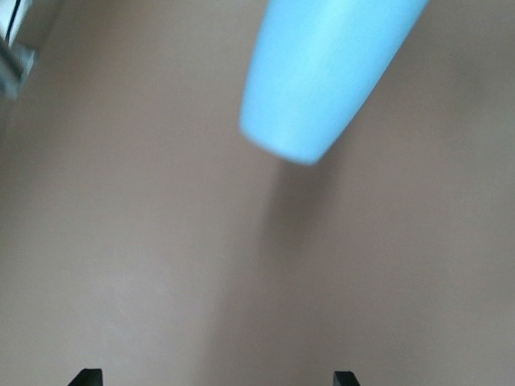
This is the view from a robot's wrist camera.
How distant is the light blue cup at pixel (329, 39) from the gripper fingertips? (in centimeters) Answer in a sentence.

The straight-line distance between the gripper tips and the light blue cup at pixel (329, 39) is 19.5 centimeters.

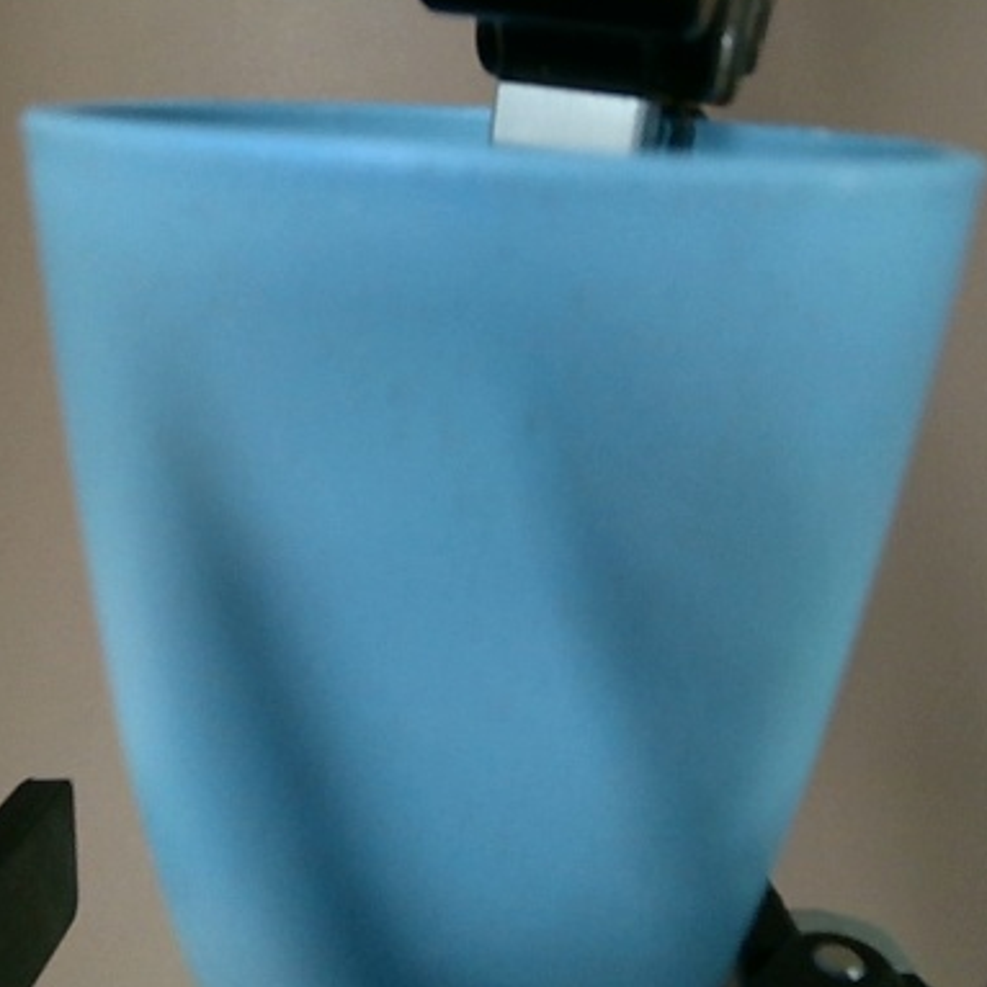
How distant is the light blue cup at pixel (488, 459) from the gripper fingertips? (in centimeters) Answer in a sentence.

The straight-line distance between the gripper tips and the light blue cup at pixel (488, 459) is 8.3 centimeters.

